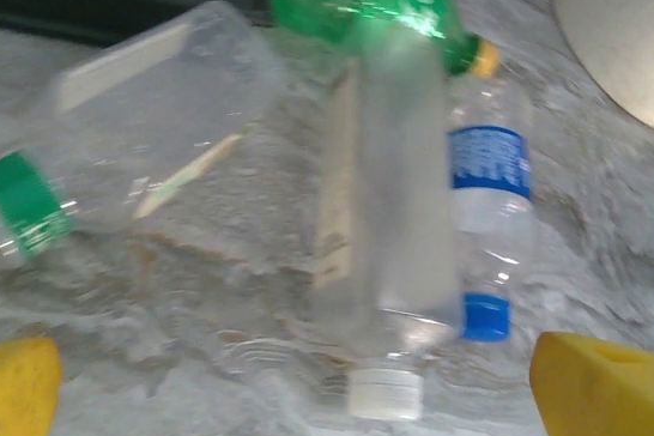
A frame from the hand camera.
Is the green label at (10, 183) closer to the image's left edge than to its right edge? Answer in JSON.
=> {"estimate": "yes"}
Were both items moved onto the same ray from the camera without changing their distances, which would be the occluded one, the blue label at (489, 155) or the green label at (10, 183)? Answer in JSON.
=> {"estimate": "the blue label"}
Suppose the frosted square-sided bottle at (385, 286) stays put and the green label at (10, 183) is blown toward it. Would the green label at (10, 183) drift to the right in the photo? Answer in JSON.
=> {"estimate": "yes"}
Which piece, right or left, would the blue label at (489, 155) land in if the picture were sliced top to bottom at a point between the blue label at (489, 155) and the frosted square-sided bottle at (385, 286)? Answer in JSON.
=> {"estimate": "right"}
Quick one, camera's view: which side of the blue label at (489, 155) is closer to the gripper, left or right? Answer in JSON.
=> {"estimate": "left"}
